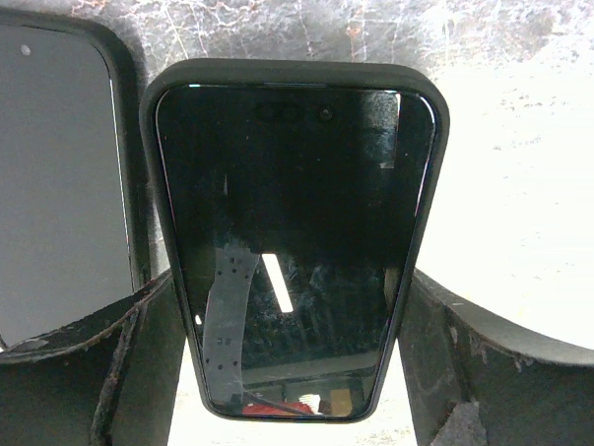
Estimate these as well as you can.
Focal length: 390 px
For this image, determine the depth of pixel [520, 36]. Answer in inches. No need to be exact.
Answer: Depth: 4 inches.
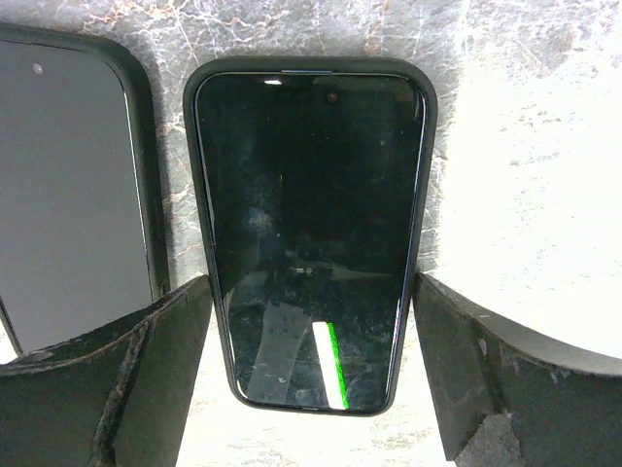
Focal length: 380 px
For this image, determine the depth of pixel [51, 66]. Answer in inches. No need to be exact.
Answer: Depth: 4 inches.
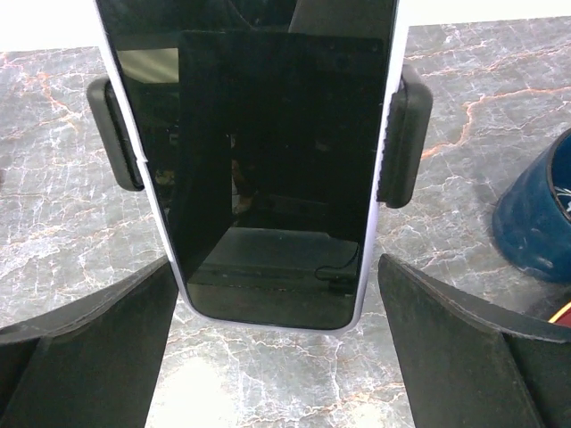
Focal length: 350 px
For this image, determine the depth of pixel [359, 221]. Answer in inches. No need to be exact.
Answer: Depth: 4 inches.
